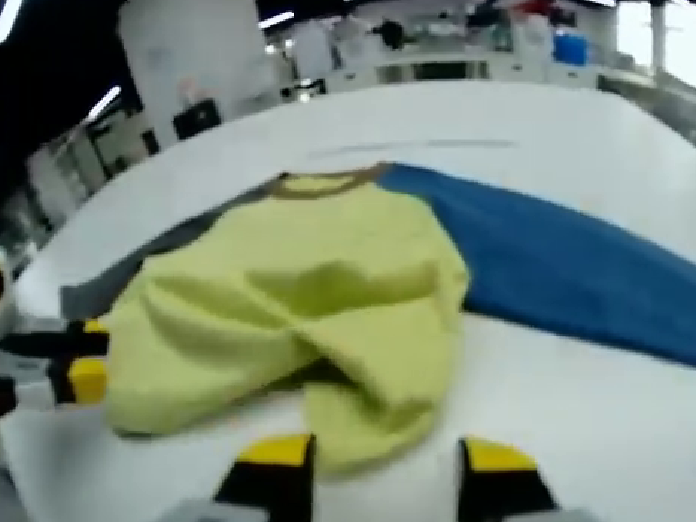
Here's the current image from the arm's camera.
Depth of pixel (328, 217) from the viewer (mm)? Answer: 272 millimetres
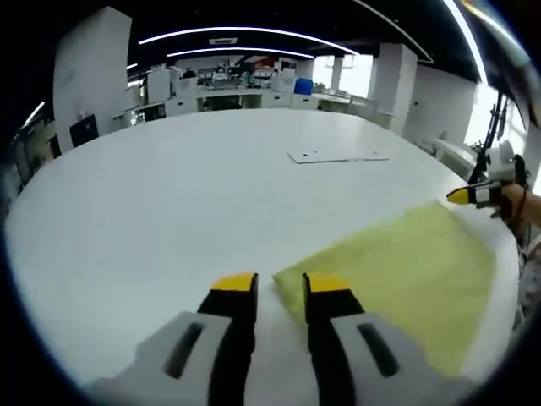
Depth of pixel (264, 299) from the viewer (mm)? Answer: 131 millimetres
